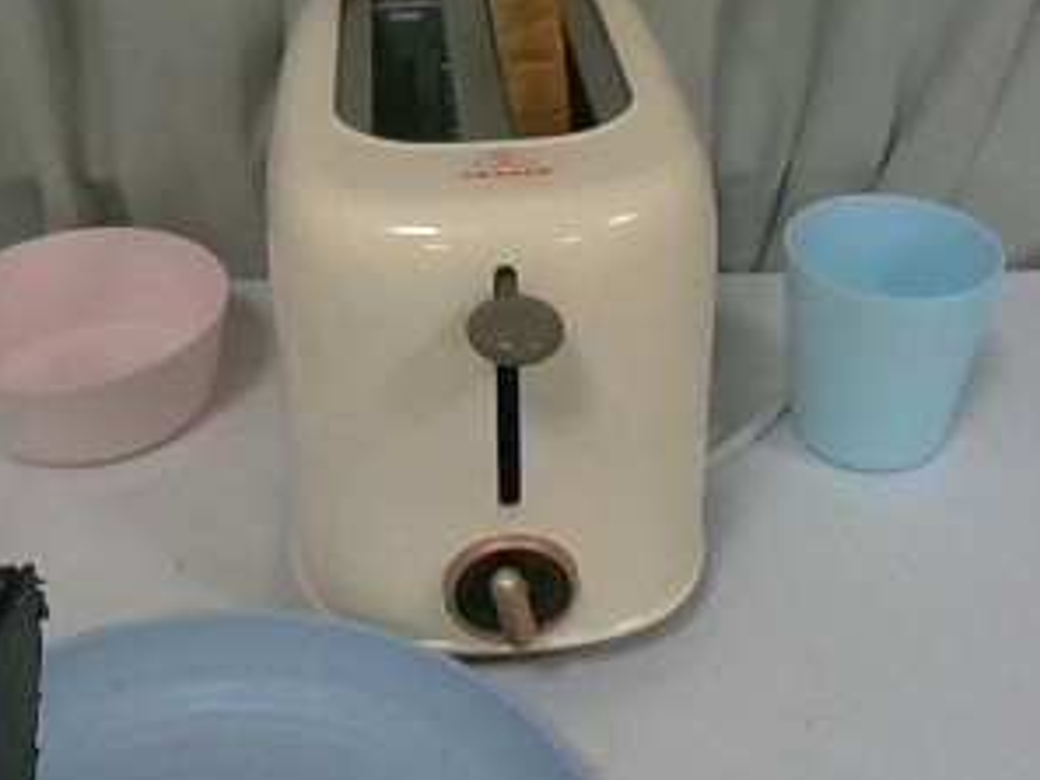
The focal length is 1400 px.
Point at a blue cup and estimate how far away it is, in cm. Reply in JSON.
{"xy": [873, 383], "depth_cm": 48.5}
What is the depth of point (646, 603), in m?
0.42
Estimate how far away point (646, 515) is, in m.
0.41
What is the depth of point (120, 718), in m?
0.41
